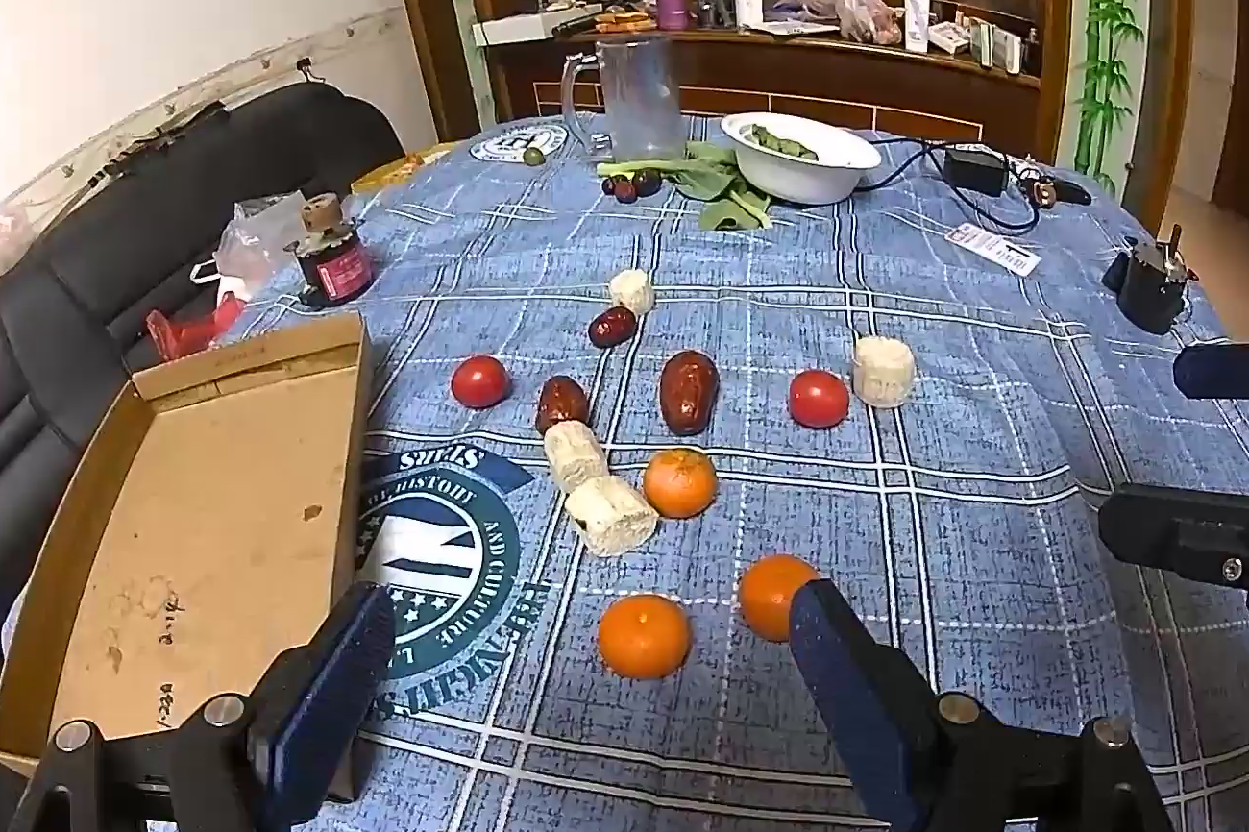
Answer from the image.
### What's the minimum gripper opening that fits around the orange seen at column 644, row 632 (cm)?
3.4

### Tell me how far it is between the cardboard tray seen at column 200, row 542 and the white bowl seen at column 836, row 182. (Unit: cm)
53.7

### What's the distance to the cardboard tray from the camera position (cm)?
27.4

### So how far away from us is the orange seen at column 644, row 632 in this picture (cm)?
20.4

